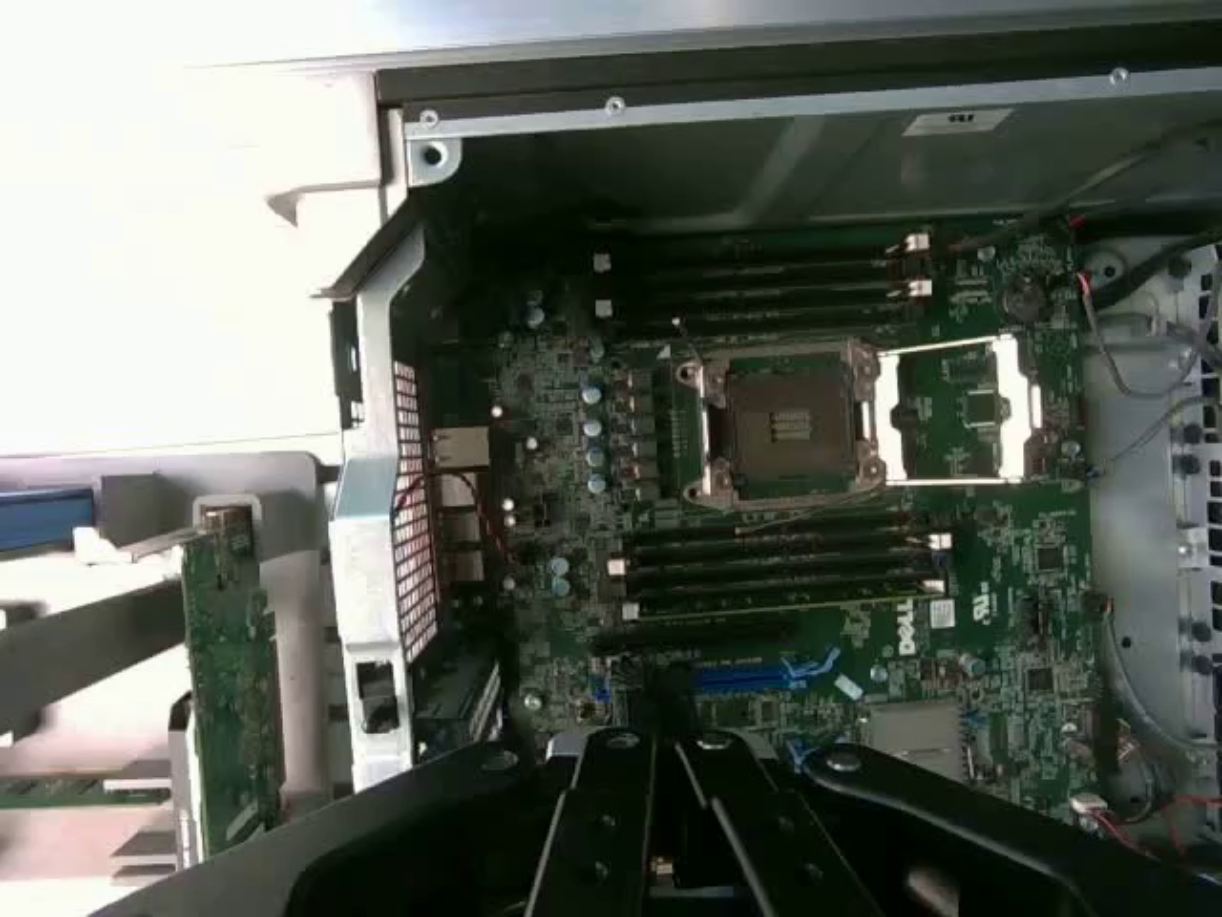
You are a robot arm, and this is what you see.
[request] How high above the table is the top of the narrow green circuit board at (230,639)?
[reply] 7.9 cm.
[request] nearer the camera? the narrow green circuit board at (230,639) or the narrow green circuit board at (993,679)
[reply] The narrow green circuit board at (230,639).
